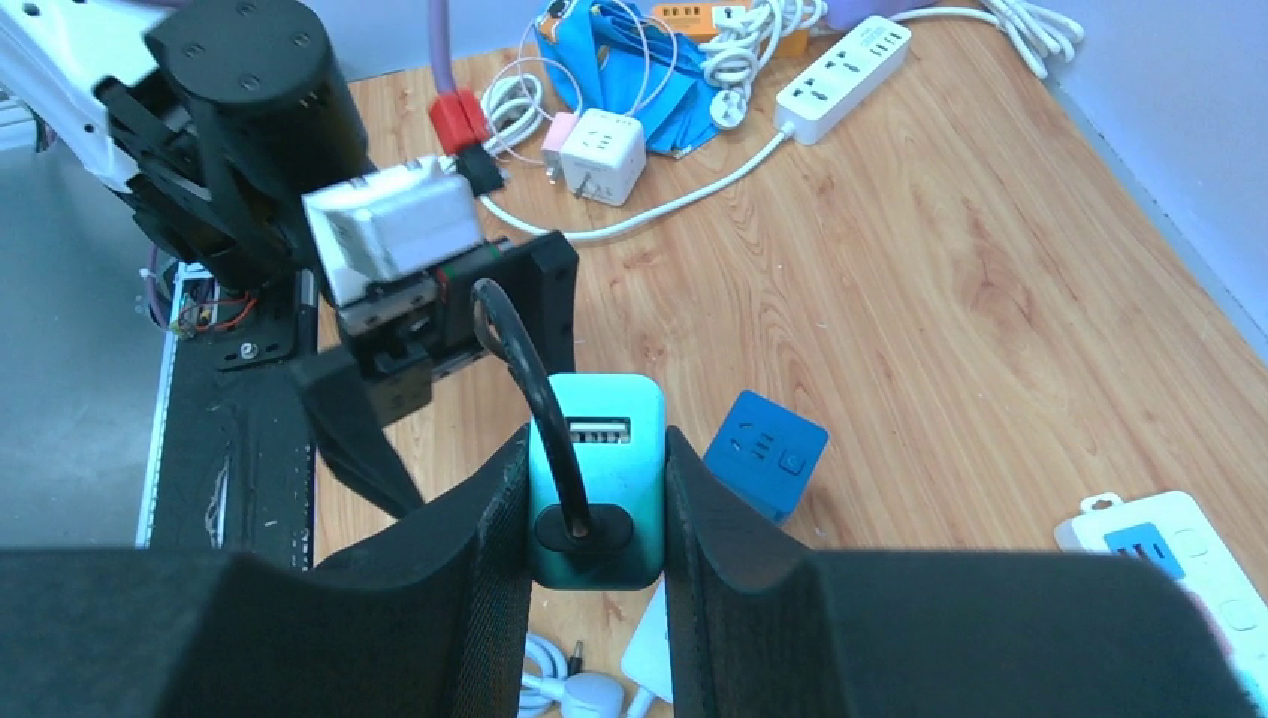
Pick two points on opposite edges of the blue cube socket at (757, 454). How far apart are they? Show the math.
True size ≈ 5.8 cm
Edge pixels: (717, 434), (808, 479)
Size in the image = sqrt((808 - 717)^2 + (479 - 434)^2) = 102 px
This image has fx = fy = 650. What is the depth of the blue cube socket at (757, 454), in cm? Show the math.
Depth = focal length * true size / size in the image = 650 * 5.8 / 102 = 37.0 cm
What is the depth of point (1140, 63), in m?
0.54
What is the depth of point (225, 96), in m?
0.23
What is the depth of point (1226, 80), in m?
0.48
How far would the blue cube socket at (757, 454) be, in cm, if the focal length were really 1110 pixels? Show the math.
Depth = focal length * true size / size in the image = 1110 * 5.8 / 102 = 63.1 cm
